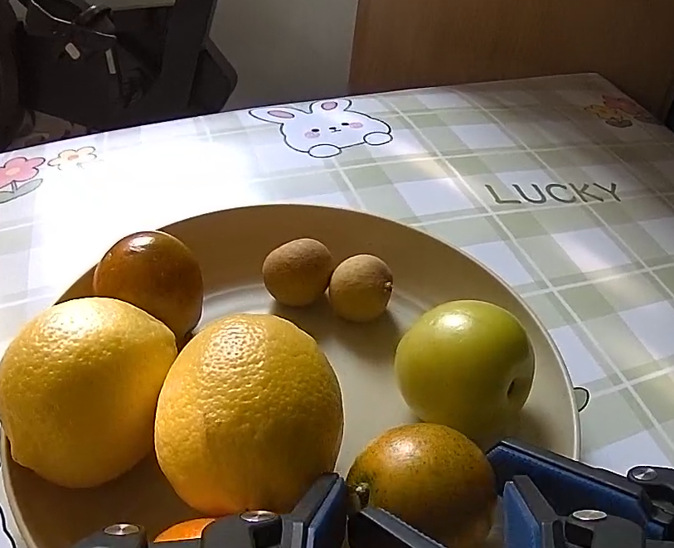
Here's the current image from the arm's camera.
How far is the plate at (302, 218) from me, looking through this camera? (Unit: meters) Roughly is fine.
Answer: Approximately 0.27 m.
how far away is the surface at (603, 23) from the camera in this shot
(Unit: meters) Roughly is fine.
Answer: It's about 0.50 m away.
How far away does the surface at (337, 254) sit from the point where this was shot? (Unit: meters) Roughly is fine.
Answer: It's 0.27 m away.
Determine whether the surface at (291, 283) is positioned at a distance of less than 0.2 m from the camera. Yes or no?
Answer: No
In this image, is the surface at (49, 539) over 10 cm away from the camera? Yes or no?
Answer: Yes
